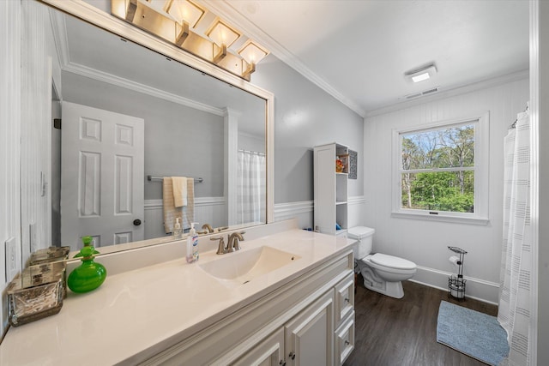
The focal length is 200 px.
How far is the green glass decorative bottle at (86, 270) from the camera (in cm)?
73.4
